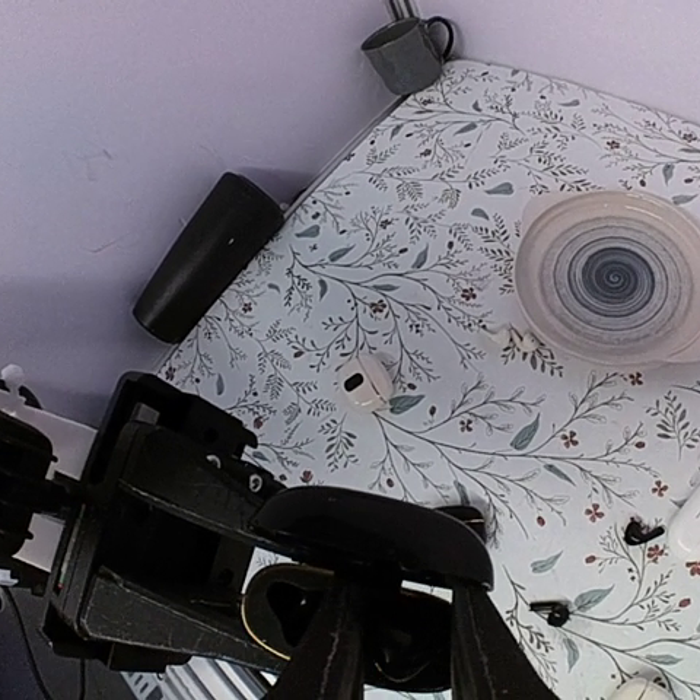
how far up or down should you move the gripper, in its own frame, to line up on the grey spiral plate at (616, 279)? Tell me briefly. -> You'd move 1.3 in down.
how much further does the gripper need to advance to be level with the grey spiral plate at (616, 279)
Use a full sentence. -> The axial distance from the jaws to the grey spiral plate is 13.2 in.
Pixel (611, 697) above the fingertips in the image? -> No.
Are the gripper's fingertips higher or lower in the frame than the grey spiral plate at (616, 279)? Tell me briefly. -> The gripper's fingertips are lower in the frame.
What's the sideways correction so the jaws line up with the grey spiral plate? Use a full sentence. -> Laterally, the grey spiral plate lies away from the gripper tips by 7.6 in right.
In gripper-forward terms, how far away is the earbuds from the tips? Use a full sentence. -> Depth-wise, along the approach, the earbuds lie in front of the fingers by 6.6 in.
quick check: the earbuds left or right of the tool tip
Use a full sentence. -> In this image, the earbuds sit on the gripper's right.
